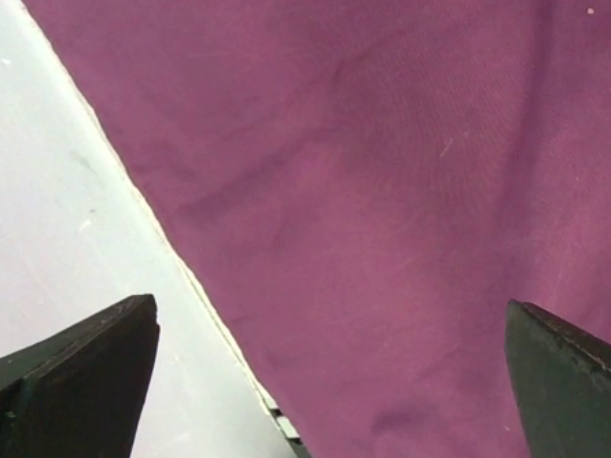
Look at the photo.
gripper to the purple cloth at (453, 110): go left or go right?
Answer: right
Please report the distance between the lens and the purple cloth.
Answer: 27.4 centimeters
